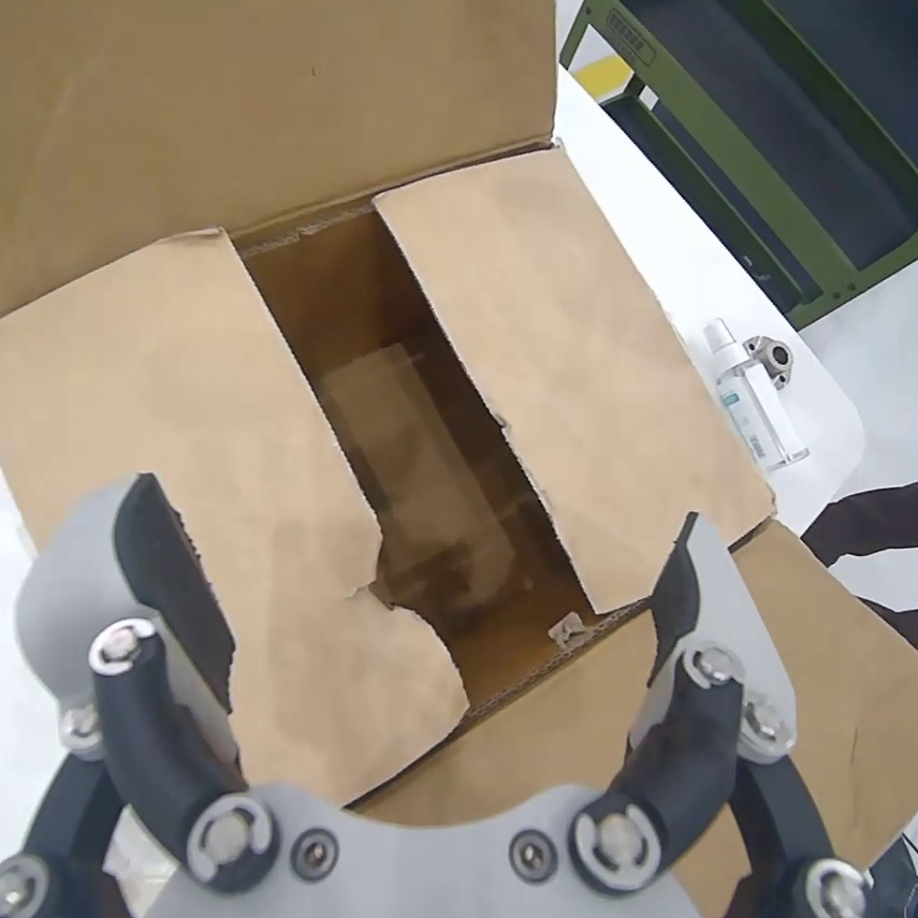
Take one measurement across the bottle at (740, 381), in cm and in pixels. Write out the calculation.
Actual size ≈ 14.1 cm
Edges: (706, 325), (790, 464)
Apparent size = √((790 - 706)² + (464 - 325)²) = 162 px
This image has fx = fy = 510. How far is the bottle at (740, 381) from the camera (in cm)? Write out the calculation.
Depth = focal length · actual size / apparent size = 510 · 14.1 / 162 = 44.4 cm
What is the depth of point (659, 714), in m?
0.079
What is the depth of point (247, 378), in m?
0.217
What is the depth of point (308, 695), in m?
0.196
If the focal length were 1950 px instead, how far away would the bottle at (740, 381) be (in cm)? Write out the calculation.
Depth = focal length · actual size / apparent size = 1950 · 14.1 / 162 = 169.7 cm
